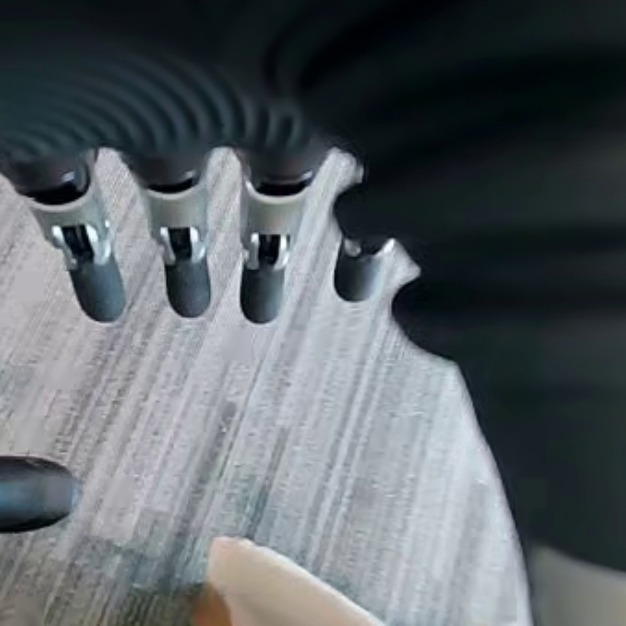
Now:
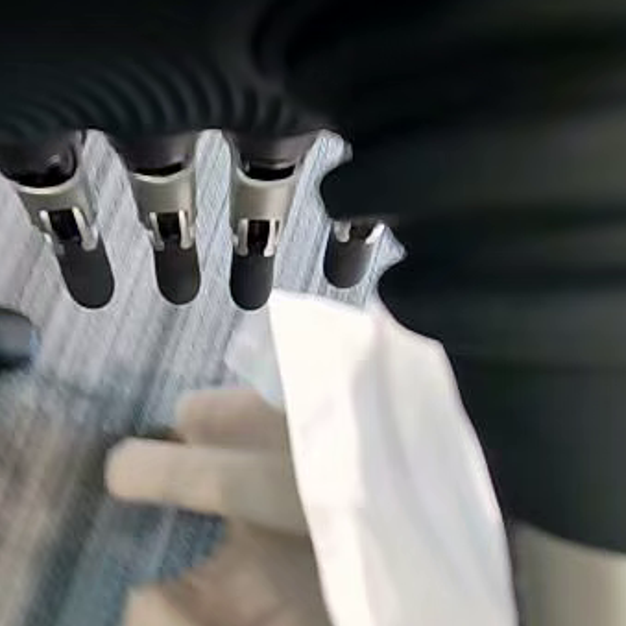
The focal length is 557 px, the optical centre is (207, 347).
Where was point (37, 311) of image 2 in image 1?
[80, 465]
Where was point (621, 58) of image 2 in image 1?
on the gripper
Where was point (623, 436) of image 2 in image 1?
on the gripper
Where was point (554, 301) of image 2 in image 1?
on the gripper
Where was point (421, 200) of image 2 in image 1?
on the gripper
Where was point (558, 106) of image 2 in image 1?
on the gripper
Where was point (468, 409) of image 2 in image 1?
on the gripper
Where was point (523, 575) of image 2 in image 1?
on the gripper
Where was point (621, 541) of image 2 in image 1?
on the gripper
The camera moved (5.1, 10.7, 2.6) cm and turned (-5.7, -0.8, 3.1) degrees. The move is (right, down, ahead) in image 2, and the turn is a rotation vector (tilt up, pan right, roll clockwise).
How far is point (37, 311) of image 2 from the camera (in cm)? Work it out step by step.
Same point in image 1: (80, 465)
Lens distortion: small
Without the rotation = (80, 465) rotated by (5.7, 0.8, -3.1) degrees = (95, 414)
Disparity in y = 414 − 311 = 103 px
Pixels from centre = 414 − 347 = 67 px
Depth = (focal length × move down − pixels from centre × move ahead) ÷ disparity = (557 × 10.7 − 67 × 2.6) ÷ 103 = (5959.9 − 174.2) ÷ 103 = 5785.7 ÷ 103 = 56.2 cm
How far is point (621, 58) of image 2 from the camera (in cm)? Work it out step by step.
Same point in image 1: it moves with the camera, so can't triangulate
Depth by eye ≈ 4.6 cm
